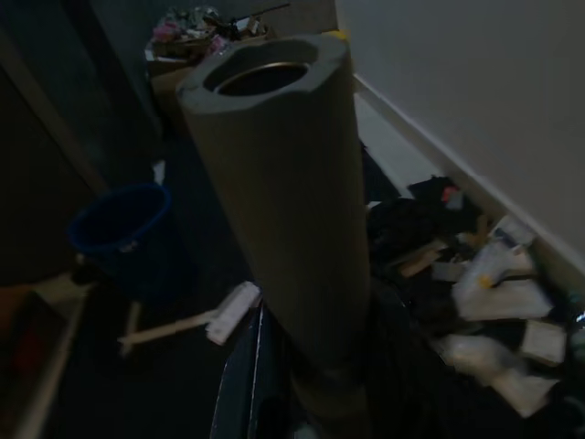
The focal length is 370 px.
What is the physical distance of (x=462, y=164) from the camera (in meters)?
1.09

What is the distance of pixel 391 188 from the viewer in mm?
1222

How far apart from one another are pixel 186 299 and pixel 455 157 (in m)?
0.90

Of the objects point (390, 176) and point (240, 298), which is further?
point (390, 176)

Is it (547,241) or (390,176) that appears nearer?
(547,241)

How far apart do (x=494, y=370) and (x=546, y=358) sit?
0.335ft

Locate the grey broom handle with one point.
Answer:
(284,193)

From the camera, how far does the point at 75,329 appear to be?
104.6 centimetres

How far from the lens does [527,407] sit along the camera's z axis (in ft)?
2.11

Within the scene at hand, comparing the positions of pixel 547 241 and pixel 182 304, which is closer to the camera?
pixel 547 241

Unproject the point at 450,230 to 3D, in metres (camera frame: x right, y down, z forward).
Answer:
(0.431, 0.042, 1.013)

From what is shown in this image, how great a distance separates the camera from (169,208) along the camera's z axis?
94.6 centimetres

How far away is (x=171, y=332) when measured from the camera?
962 millimetres

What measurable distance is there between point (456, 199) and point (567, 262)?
1.201ft

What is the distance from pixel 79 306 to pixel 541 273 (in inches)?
49.05

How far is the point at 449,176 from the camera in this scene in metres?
1.18

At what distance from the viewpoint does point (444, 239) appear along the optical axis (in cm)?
98.3

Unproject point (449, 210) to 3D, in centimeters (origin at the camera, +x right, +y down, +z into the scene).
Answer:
(45.4, -1.1, 107.5)
